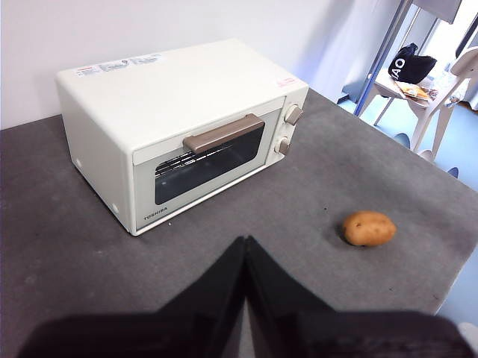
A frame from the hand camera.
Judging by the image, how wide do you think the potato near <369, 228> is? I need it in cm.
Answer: The physical width of the potato near <369, 228> comes out to 6.4 centimetres.
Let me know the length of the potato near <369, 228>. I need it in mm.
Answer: The actual length of the potato near <369, 228> is close to 93 millimetres.
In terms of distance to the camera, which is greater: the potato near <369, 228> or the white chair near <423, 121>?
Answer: Seen from the camera, of the potato near <369, 228> and the white chair near <423, 121> the further one is the white chair.
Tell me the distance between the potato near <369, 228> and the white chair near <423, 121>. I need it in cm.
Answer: Taking depth into account, the potato near <369, 228> and the white chair near <423, 121> are 147.3 centimetres apart.
